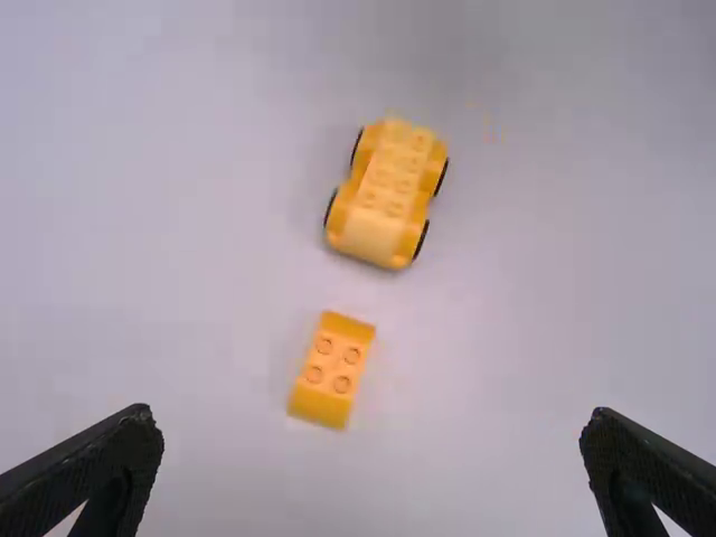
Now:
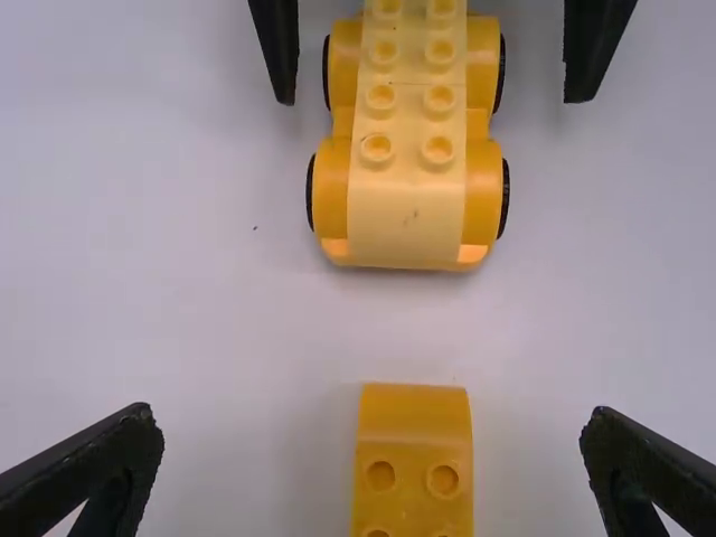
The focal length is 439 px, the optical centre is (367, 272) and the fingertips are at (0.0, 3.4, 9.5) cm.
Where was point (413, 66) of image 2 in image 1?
[398, 165]
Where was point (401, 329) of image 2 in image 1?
[354, 291]
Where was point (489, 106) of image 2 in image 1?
[431, 192]
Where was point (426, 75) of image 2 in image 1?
[403, 172]
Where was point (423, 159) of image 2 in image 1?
[388, 209]
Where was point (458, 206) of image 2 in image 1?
[397, 235]
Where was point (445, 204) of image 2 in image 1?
[391, 233]
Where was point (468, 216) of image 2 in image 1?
[400, 242]
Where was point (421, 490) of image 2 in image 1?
[341, 357]
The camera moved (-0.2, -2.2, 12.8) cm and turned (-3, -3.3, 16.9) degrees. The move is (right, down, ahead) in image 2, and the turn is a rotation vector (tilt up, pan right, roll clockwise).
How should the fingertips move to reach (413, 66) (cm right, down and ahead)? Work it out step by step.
In image 1: (398, 165)
Lens distortion: small
With the camera's turn undone = (398, 165) rotated by (3, 3.3, -16.9) degrees = (387, 132)
Disparity in y = 132 - 66 = 66 px
Pixels from centre = 132 - 272 = -140 px
Depth = (focal length * move down - pixels from centre * move ahead) / disparity = (439 * (-2.2) - (-140) * 12.8) / 66 = (-965.8 - (-1792)) / 66 = 826.2 / 66 = 12.5 cm
Right of the camera = (x - centre x) * depth / focal length = (413 - 367) * 12.5 / 439 = 1.3 cm
Down from the camera = (y - centre y) * depth / focal length = (66 - 272) * 12.5 / 439 = -5.9 cm
Offset = (right, down, depth) - fingertips = (1.3, -5.9, 12.5) - (0.0, 3.4, 9.5) = (1.3, -9.3, 3.0) cm
Between the fingers? no
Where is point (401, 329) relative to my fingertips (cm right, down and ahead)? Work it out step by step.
In image 1: (354, 291)
Lens distortion: small
With the camera's turn undone = (354, 291) rotated by (3, 3.3, -16.9) degrees = (382, 268)
Disparity in y = 268 - 329 = -61 px
Pixels from centre = 268 - 272 = -4 px
Depth = (focal length * move down - pixels from centre * move ahead) / disparity = (439 * (-2.2) - (-4) * 12.8) / (-61) = (-965.8 - (-51.2)) / (-61) = -914.6 / (-61) = 15.0 cm
Right of the camera = (x - centre x) * depth / focal length = (401 - 367) * 15.0 / 439 = 1.2 cm
Down from the camera = (y - centre y) * depth / focal length = (329 - 272) * 15.0 / 439 = 1.9 cm
Offset = (right, down, depth) - fingertips = (1.2, 1.9, 15.0) - (0.0, 3.4, 9.5) = (1.2, -1.5, 5.5) cm
Between the fingers? no
